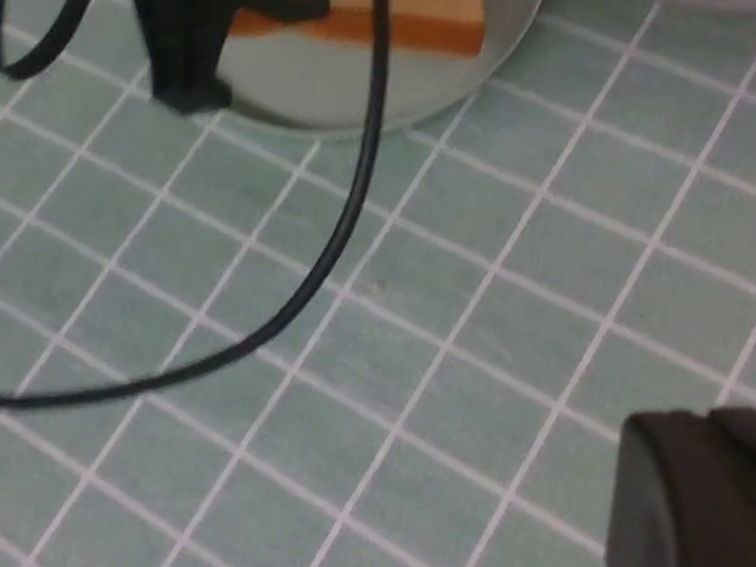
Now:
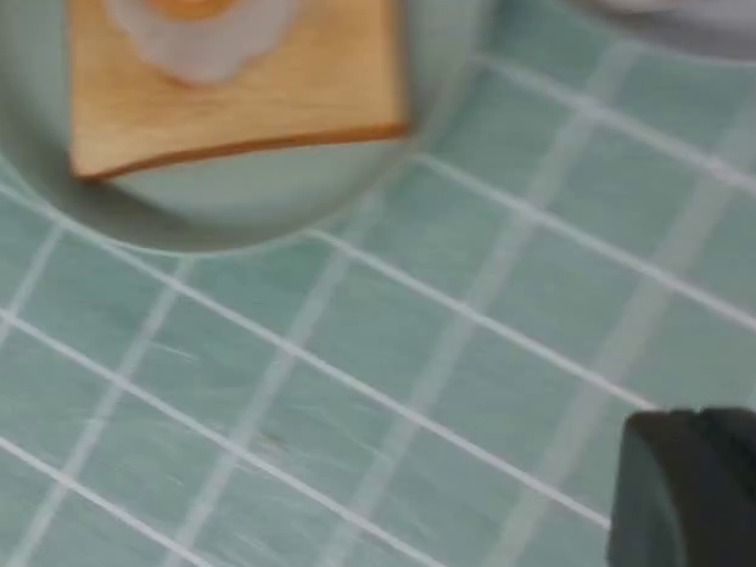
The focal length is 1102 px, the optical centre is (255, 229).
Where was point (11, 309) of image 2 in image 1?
[164, 188]
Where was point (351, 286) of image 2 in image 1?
[443, 173]
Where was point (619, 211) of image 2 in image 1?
[655, 120]
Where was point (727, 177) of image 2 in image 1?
[738, 97]
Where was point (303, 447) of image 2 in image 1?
[401, 291]
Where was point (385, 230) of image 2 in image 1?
[471, 134]
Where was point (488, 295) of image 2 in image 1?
[556, 178]
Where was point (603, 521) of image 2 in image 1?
[652, 345]
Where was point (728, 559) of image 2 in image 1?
on the gripper
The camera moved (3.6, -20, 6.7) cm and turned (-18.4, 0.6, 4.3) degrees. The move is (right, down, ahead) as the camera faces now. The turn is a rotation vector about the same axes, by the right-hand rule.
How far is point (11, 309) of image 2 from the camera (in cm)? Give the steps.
In image 1: (164, 188)
Lens distortion: small
With the camera's turn undone = (164, 188) rotated by (18.4, -0.6, -4.3) degrees = (129, -175)
Parallax in y = -175 - 309 = -484 px
Pixels from centre = -175 - 229 = -404 px
Depth = (focal length * move down - pixels from centre * move ahead) / parallax = (1102 * (-20) - (-404) * 6.7) / (-484) = (-22040 - (-2706.8)) / (-484) = -19333.2 / (-484) = 39.9 cm
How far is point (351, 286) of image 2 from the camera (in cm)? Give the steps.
In image 1: (443, 173)
Lens distortion: small
With the camera's turn undone = (443, 173) rotated by (18.4, -0.6, -4.3) degrees = (425, -215)
Parallax in y = -215 - 286 = -501 px
Pixels from centre = -215 - 229 = -444 px
Depth = (focal length * move down - pixels from centre * move ahead) / parallax = (1102 * (-20) - (-444) * 6.7) / (-501) = (-22040 - (-2974.8)) / (-501) = -19065.2 / (-501) = 38.1 cm
